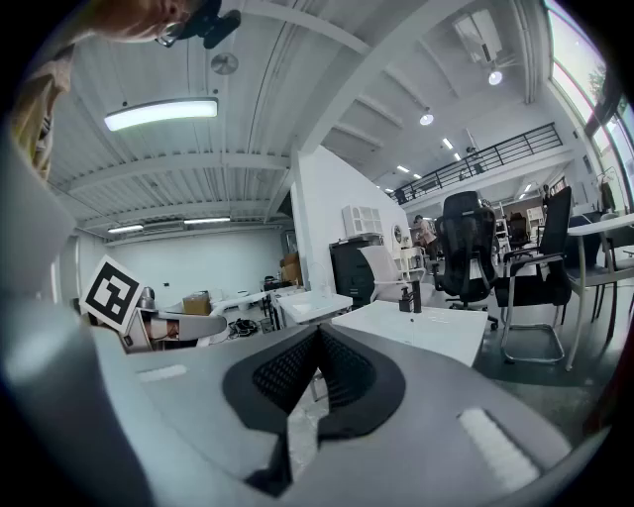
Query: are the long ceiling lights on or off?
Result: On
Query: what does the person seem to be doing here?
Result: Handling or testing a gripper in a workspace
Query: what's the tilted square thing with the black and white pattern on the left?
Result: It's a printed fiducial marker, like an ArUco tag.
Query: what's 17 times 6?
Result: 102
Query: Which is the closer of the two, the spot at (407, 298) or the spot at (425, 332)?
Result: spot at (425, 332)
